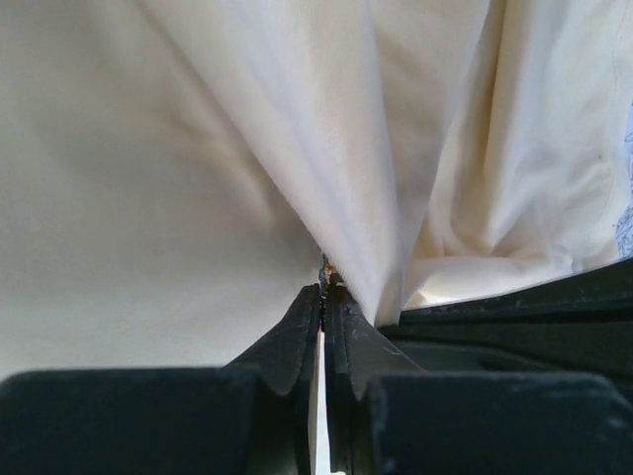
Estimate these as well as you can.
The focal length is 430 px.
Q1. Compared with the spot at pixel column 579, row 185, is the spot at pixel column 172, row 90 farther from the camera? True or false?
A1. false

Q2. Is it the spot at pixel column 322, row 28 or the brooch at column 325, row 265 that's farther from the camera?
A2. the brooch at column 325, row 265

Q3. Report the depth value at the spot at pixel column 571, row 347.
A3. roughly 8.9 cm

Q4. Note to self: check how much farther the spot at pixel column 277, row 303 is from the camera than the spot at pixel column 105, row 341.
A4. roughly 2.3 cm

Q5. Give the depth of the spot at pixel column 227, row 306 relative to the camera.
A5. roughly 14.6 cm

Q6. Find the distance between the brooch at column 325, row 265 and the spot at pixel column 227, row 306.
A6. roughly 3.7 cm

